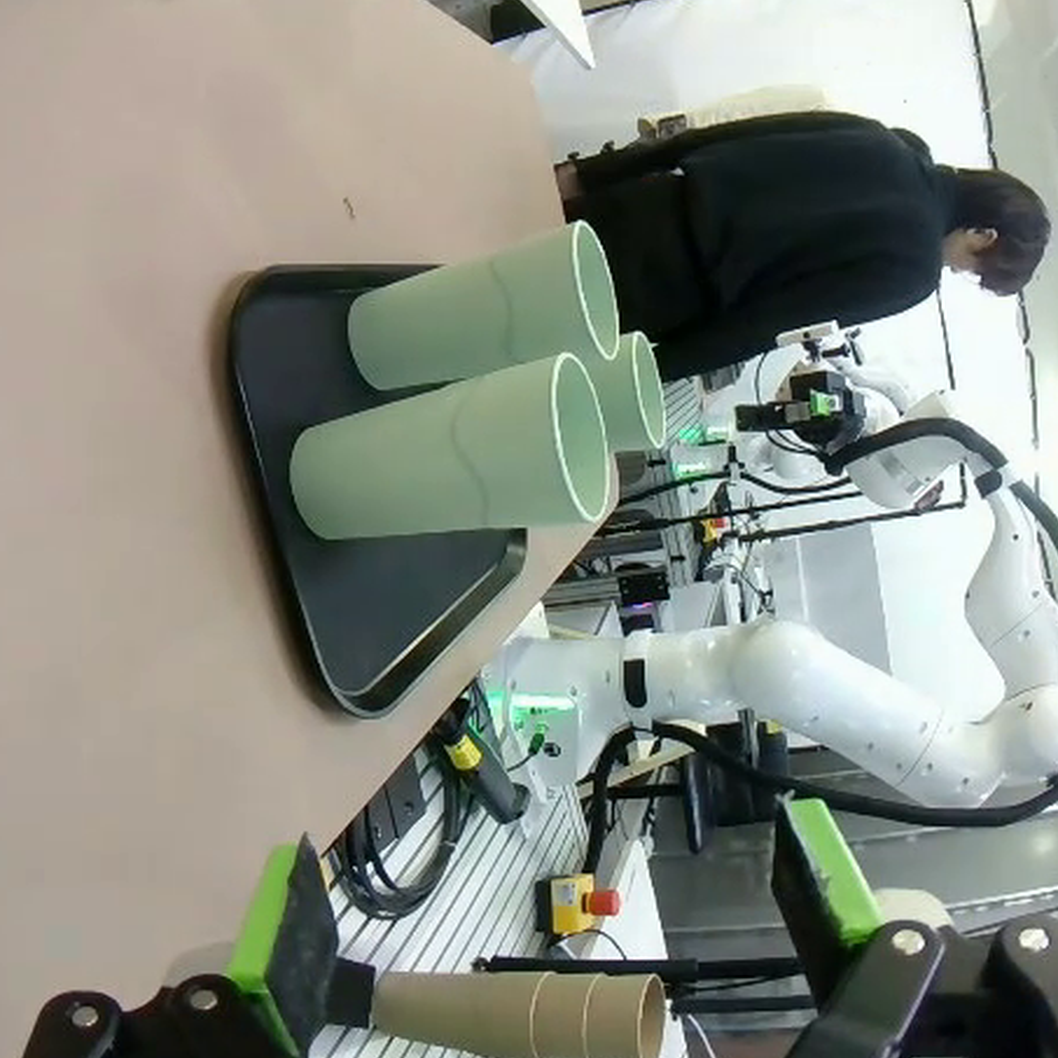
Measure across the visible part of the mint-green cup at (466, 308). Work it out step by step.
True size ≈ 16.9 cm
Edges: (349, 326), (612, 287)
Size in the image = sqrt((612 - 349)^2 + (326 - 287)^2) = 266 px
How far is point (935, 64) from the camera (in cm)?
283.7
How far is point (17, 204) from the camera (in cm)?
27.7
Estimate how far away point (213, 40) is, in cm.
40.0
